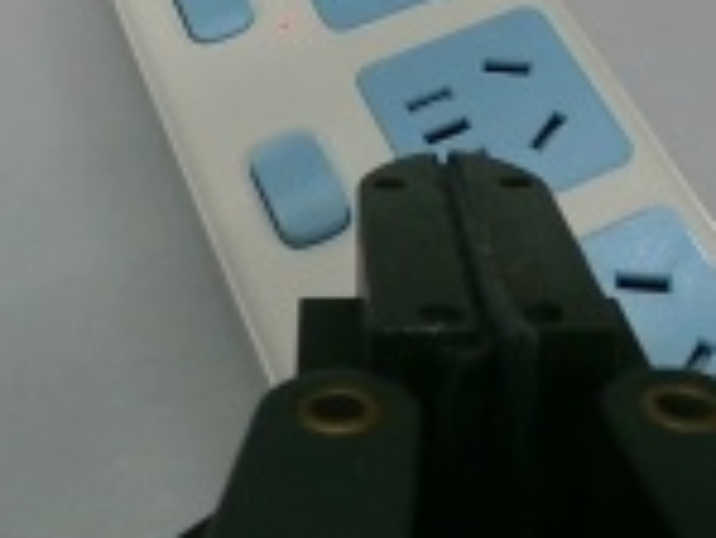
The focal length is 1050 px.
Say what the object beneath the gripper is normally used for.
Supplying electricity to plugged-in devices.

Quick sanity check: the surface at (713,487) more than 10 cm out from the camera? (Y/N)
N

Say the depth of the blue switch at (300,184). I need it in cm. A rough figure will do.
16 cm

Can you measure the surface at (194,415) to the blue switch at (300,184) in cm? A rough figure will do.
5 cm

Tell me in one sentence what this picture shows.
The picture shows a black gripper over a white power strip with blue sockets and switches on a grey surface.

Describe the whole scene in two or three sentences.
A white power strip with light blue socket panels and blue switches lies at an angle on a plain grey surface. A closed black gripper reaches in from the bottom and covers part of the strip.

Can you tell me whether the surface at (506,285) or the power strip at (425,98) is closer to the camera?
The surface at (506,285)

